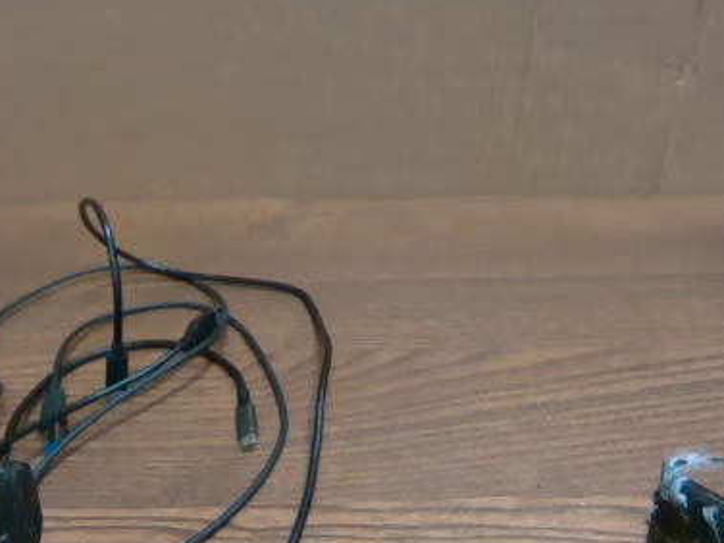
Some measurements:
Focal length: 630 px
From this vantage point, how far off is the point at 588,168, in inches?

24.0 inches.

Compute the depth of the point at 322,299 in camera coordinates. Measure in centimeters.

45.7 centimeters.

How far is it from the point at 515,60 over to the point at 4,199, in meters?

0.508 meters.

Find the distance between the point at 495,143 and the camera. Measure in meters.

0.595 meters.

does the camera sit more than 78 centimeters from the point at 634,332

No.

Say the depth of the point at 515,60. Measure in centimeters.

55.7 centimeters.

